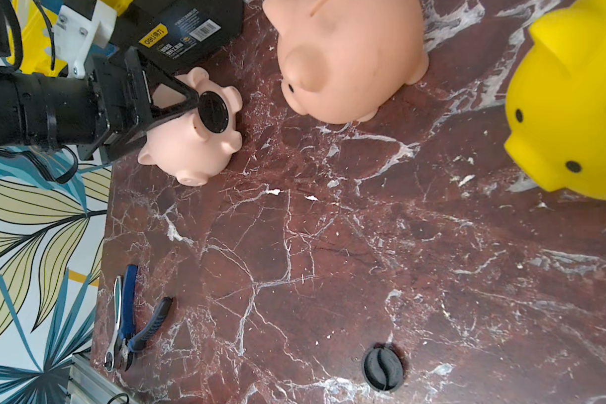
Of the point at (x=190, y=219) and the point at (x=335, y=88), the point at (x=335, y=88) is higher.
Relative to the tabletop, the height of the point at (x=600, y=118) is 94mm.
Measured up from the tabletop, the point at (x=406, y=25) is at 63mm.
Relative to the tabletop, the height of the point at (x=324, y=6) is 102mm.
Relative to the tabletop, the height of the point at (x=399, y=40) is 66mm.
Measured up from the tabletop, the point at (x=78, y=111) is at 181mm.
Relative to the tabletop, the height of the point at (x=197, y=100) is 79mm.
